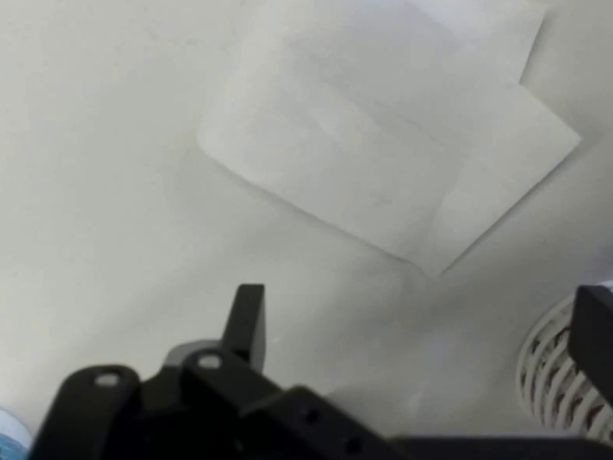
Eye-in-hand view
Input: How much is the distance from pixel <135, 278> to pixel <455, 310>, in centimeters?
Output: 13.7 centimeters.
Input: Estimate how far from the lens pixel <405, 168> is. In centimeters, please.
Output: 22.5 centimeters.
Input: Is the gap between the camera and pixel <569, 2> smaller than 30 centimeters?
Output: Yes.
